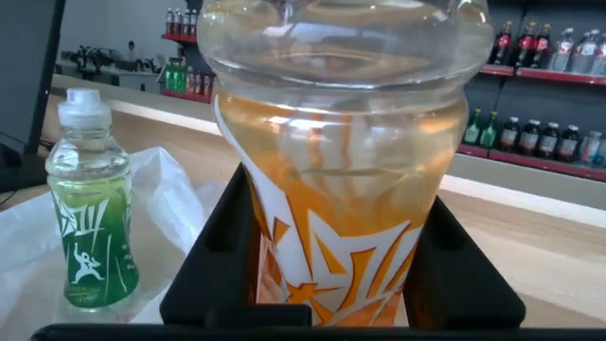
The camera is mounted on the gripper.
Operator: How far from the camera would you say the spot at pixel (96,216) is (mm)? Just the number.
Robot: 245
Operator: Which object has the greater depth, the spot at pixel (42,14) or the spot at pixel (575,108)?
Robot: spot at pixel (575,108)
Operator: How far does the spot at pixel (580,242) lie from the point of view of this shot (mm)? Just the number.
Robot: 353
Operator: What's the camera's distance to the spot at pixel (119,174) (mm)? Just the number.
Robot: 256
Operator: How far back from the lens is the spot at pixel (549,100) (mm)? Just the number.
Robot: 1544
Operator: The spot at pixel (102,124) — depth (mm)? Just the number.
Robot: 241
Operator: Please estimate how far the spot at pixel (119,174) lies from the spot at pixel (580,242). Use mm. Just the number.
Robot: 491
